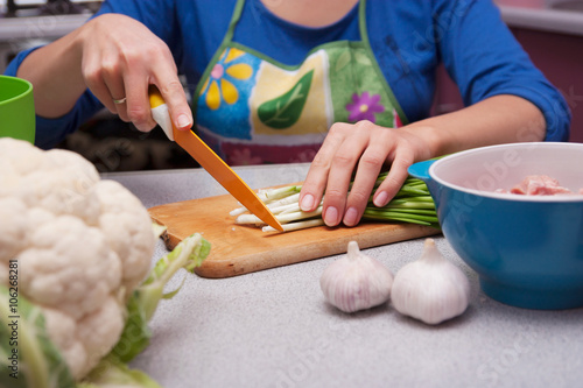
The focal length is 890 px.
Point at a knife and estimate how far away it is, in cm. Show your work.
Location: (210, 161)
Edge pixels: (148, 91), (282, 231)
Size in the image = √((282 - 148)² + (231 - 91)²) = 194 px
Real size ≈ 17.3 cm
Distance = focal length · real size / size in the image = 890 · 17.3 / 194 = 79.4 cm
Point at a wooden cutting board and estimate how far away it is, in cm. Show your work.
Location: (265, 244)
Edge pixels: (150, 216), (437, 232)
Size in the image = √((437 - 150)² + (232 - 216)²) = 287 px
Real size ≈ 25.1 cm
Distance = focal length · real size / size in the image = 890 · 25.1 / 287 = 77.8 cm
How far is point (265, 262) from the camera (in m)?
0.745
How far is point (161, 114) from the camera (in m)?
0.802
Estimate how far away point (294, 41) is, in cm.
108.5
